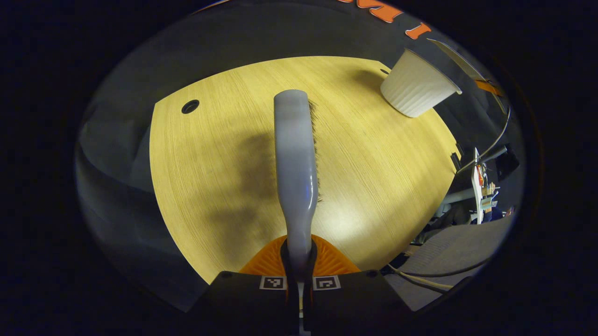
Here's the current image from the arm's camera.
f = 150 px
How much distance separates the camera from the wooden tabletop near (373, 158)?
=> 325 millimeters
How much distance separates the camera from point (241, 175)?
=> 276 millimeters
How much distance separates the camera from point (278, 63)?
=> 408 millimeters
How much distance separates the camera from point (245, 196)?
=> 265 millimeters
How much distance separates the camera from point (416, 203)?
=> 302 millimeters
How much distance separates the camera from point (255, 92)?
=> 345 millimeters
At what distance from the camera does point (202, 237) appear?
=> 226 millimeters
